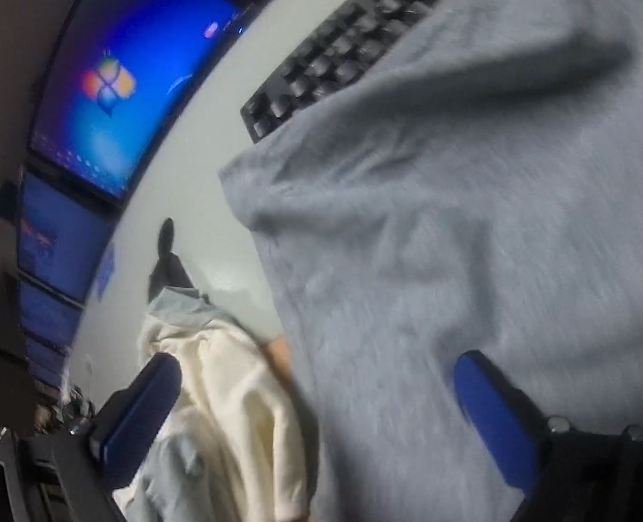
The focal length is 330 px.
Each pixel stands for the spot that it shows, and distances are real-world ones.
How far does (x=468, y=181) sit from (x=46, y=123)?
2.391 feet

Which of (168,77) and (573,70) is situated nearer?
(573,70)

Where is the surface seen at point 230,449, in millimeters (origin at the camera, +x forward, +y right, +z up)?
(142, -45, -94)

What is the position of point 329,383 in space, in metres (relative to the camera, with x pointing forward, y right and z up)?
(0.143, 0.004, -0.055)

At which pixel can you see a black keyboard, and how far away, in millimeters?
(360, 51), 162 millimeters

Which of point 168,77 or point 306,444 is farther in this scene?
point 168,77

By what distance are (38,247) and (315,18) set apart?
90.7 centimetres

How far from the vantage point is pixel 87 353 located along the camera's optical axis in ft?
2.17

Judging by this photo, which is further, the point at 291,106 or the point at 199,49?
the point at 199,49

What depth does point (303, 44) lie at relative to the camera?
0.20 m

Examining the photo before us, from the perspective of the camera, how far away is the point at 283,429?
0.15 meters

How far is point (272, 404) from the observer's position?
0.508ft

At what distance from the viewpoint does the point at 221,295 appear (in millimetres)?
241

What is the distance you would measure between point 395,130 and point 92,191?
695 mm

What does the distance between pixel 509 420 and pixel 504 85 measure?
11.9 cm

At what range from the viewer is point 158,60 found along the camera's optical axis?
420 mm

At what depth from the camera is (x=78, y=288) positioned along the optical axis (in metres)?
0.80

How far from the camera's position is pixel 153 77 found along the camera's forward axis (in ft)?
1.44
